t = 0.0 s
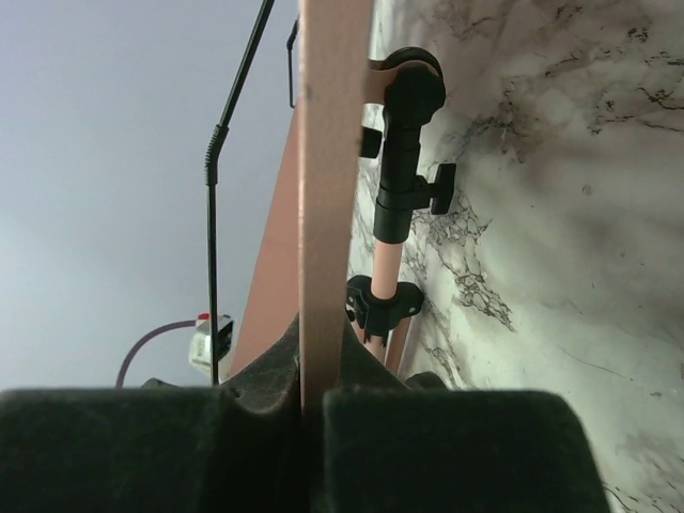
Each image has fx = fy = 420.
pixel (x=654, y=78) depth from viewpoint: 5 inches
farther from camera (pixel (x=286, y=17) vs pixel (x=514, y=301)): pixel (x=286, y=17)
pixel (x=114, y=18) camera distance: 25 inches
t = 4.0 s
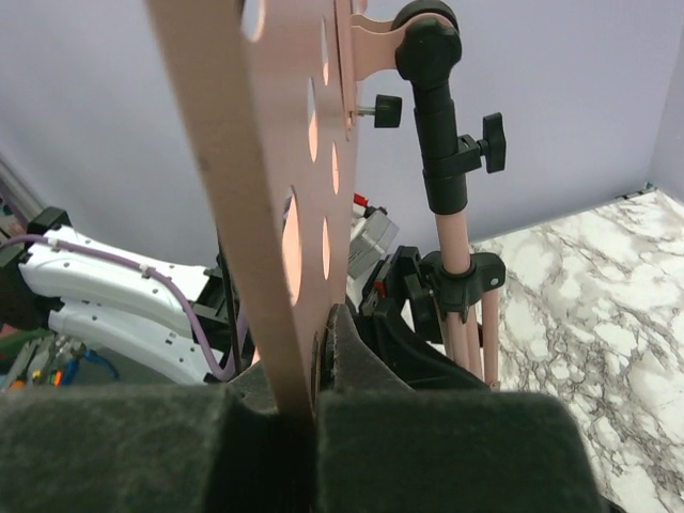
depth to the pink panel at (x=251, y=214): 2 inches
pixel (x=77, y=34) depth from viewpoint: 21 inches
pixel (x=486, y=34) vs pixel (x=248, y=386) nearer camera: pixel (x=248, y=386)
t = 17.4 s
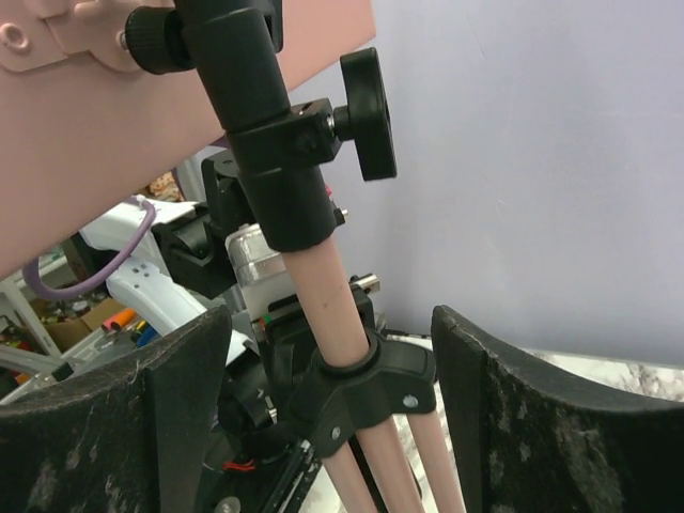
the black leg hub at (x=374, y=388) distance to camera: 6 inches
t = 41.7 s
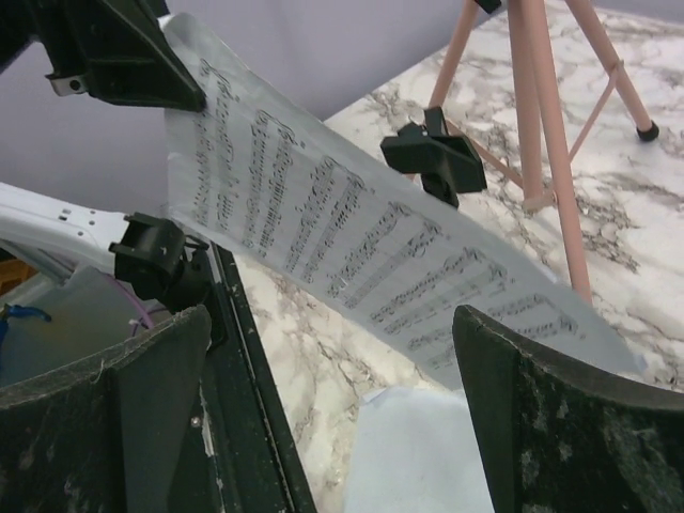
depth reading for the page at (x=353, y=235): 10 inches
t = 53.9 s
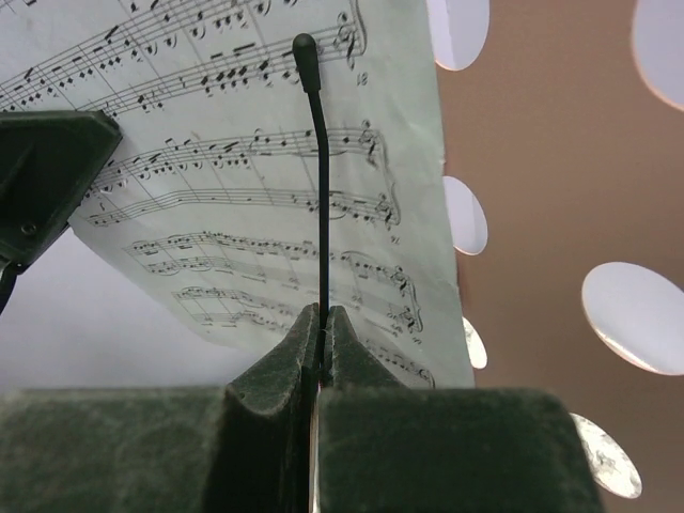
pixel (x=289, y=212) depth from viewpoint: 7 inches
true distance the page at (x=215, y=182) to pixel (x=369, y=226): 3 inches
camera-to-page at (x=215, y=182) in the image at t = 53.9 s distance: 7 inches
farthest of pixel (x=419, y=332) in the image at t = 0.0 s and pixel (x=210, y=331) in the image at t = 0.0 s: pixel (x=210, y=331) in the image at t = 0.0 s
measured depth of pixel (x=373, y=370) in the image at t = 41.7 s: 17 inches
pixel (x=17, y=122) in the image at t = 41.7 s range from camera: 25 inches
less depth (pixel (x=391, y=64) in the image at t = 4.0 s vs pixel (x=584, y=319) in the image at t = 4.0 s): pixel (x=391, y=64) in the image at t = 4.0 s
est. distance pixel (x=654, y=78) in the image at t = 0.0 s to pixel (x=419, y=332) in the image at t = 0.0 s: 10 inches
